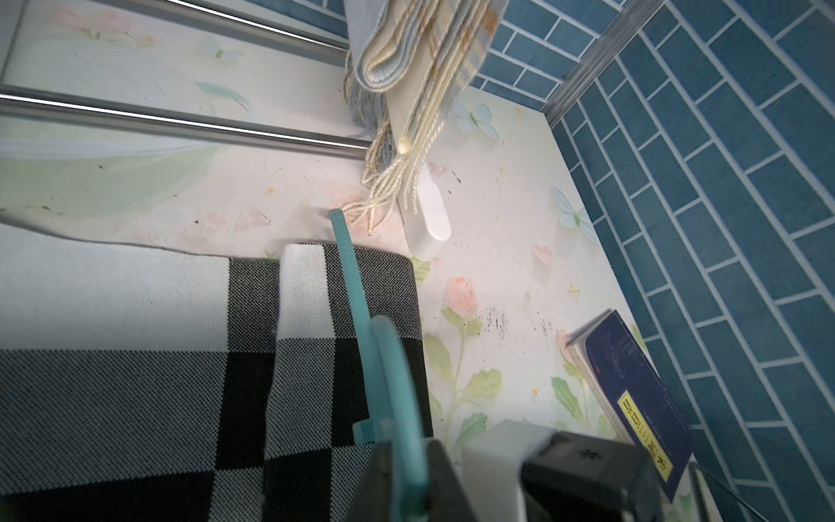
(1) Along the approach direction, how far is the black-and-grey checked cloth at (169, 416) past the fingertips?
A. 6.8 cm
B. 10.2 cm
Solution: A. 6.8 cm
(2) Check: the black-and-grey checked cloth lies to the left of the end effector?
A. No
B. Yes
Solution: B. Yes
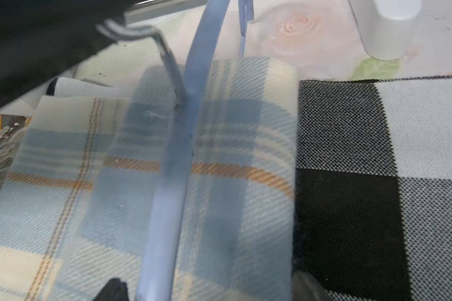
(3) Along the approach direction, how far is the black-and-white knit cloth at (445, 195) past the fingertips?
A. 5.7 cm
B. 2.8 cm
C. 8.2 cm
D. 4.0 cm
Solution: C. 8.2 cm
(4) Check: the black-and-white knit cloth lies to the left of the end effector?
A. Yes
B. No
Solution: B. No
